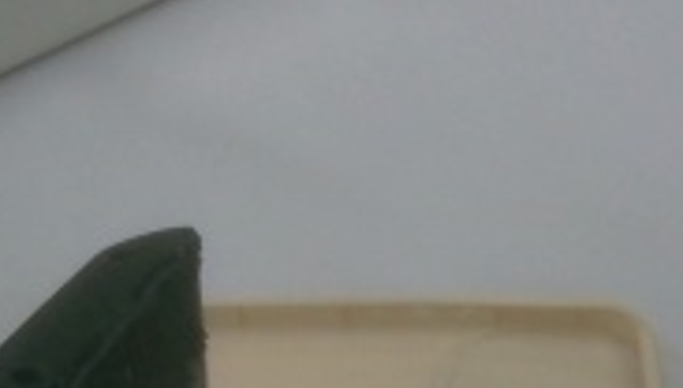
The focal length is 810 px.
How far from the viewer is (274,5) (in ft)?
1.277

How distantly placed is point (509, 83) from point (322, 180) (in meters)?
0.087

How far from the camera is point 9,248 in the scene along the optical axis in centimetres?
28.6

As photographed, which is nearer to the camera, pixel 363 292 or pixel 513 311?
pixel 513 311

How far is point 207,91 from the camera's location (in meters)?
0.342

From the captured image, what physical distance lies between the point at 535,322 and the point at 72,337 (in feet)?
0.564

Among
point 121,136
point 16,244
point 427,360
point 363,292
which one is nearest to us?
point 427,360

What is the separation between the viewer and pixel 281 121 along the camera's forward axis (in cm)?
31.9

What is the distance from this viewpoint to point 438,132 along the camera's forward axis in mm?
300

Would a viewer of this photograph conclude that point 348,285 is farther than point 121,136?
No

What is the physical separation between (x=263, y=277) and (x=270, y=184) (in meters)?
0.045

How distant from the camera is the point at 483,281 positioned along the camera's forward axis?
0.242 meters

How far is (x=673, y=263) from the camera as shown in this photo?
0.769ft

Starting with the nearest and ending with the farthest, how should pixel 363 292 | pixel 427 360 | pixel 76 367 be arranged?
pixel 76 367
pixel 427 360
pixel 363 292

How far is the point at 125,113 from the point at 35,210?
2.31 inches

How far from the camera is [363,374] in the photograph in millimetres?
222

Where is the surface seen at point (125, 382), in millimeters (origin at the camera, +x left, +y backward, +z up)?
(20, -75, -17)

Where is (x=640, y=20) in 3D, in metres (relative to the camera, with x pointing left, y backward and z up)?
(-0.127, -0.337, 0.074)

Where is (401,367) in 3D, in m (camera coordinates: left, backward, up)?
(-0.017, -0.222, -0.048)

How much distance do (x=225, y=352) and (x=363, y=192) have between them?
0.076 meters

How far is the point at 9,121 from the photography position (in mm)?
345

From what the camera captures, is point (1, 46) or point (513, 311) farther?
point (1, 46)

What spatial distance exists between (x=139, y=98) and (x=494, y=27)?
0.152 m
